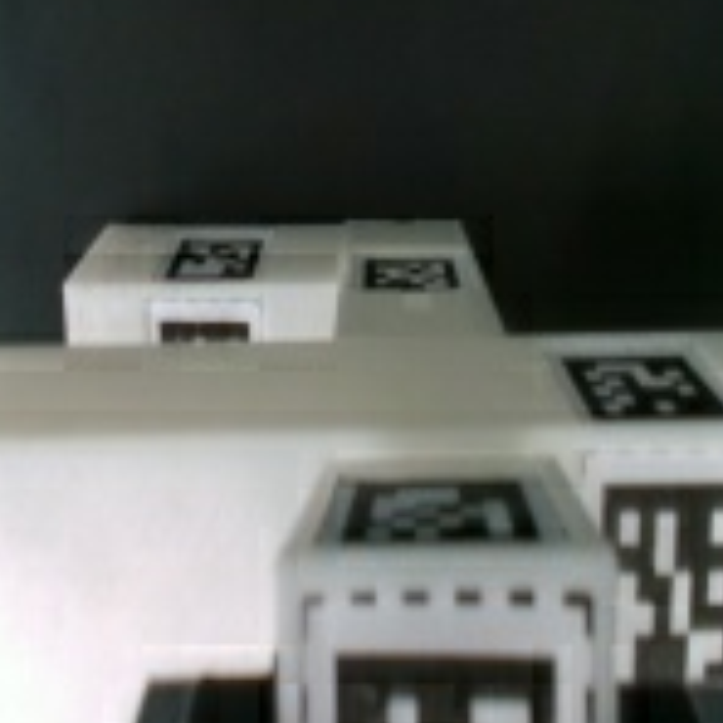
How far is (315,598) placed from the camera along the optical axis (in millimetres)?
72

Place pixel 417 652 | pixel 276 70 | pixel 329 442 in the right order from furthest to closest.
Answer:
pixel 276 70 → pixel 329 442 → pixel 417 652

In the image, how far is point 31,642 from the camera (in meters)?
0.106

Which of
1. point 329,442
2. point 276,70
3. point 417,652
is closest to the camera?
point 417,652

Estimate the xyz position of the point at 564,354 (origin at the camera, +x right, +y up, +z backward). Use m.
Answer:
(0.030, 0.001, -0.114)

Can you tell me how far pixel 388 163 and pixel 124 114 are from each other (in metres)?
0.067

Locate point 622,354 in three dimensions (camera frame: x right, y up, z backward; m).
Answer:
(0.040, 0.001, -0.116)

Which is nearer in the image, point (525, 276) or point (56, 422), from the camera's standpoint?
point (56, 422)

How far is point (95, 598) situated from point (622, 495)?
0.071 metres

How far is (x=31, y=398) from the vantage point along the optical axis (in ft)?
0.371

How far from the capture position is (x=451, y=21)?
191mm

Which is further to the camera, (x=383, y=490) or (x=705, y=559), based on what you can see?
(x=705, y=559)

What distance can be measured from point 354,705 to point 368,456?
0.109 ft

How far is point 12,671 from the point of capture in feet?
0.350

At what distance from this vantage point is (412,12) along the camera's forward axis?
0.626ft

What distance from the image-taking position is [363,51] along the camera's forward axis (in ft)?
0.630

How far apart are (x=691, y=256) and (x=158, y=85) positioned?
0.455 ft

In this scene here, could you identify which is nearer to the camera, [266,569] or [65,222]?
[266,569]

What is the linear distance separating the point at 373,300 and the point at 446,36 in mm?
61

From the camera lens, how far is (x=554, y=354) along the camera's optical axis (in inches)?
4.48

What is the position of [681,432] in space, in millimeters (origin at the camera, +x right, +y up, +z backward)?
(43, -5, -102)

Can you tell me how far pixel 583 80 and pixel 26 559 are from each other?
14.5 cm

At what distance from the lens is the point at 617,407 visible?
107 millimetres
